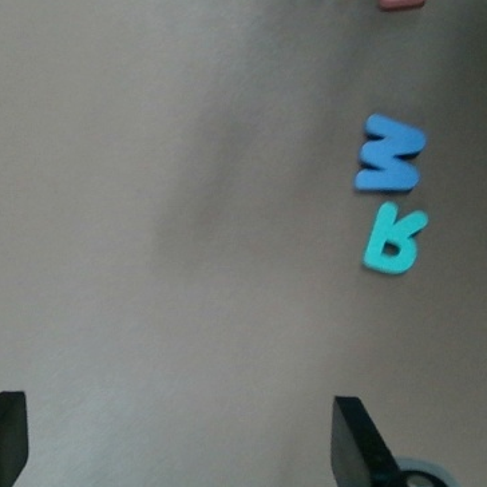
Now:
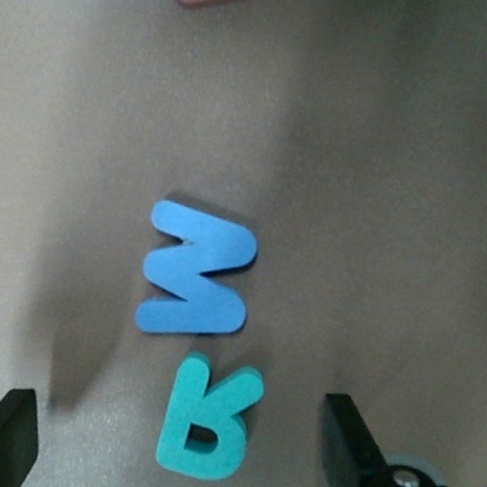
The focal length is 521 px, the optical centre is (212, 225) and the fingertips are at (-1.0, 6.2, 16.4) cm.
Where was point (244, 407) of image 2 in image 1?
[415, 231]
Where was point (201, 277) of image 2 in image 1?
[393, 158]
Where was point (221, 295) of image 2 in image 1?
[404, 168]
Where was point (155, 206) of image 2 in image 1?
[369, 117]
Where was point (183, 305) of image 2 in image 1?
[382, 174]
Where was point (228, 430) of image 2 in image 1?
[406, 244]
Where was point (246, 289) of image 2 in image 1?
[418, 166]
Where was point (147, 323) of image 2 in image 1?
[361, 184]
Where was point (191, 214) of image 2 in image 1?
[389, 122]
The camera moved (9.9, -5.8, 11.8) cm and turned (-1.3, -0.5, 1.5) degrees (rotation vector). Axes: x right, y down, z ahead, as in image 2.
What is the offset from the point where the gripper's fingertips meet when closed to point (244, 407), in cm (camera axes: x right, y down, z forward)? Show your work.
In image 1: (415, 231)
Lens distortion: small
With the camera's turn undone = (415, 231) rotated by (1.3, 0.5, -1.5) degrees = (420, 214)
Parallax in y = 214 - 407 = -193 px
Pixels from centre = 214 - 225 = -11 px
Depth = (focal length * move down - pixels from centre * move ahead) / parallax = (521 * (-5.8) - (-11) * 11.8) / (-193) = (-3021.8 - (-129.8)) / (-193) = -2892 / (-193) = 15.0 cm
Right of the camera = (x - centre x) * depth / focal length = (244 - 212) * 15.0 / 521 = 0.9 cm
Down from the camera = (y - centre y) * depth / focal length = (407 - 225) * 15.0 / 521 = 5.2 cm
From the fingertips = (right, down, depth) - fingertips = (0.9, 5.2, 15.0) - (-1.0, 6.2, 16.4) = (1.9, -1.0, -1.4) cm
Would closing now pinch that exact spot? maybe
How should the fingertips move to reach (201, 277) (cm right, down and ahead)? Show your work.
In image 1: (393, 158)
Lens distortion: small
With the camera's turn undone = (393, 158) rotated by (1.3, 0.5, -1.5) degrees = (397, 141)
Parallax in x = 397 - 201 = 196 px
Pixels from centre = 397 - 212 = 185 px
Depth = (focal length * move right - pixels from centre * move ahead) / parallax = (521 * 9.9 - 185 * 11.8) / 196 = (5157.9 - 2183) / 196 = 2974.9 / 196 = 15.2 cm
Right of the camera = (x - centre x) * depth / focal length = (201 - 212) * 15.2 / 521 = -0.3 cm
Down from the camera = (y - centre y) * depth / focal length = (277 - 225) * 15.2 / 521 = 1.5 cm
From the fingertips = (right, down, depth) - fingertips = (-0.3, 1.5, 15.2) - (-1.0, 6.2, 16.4) = (0.7, -4.7, -1.2) cm
Would closing now pinch that exact spot? no
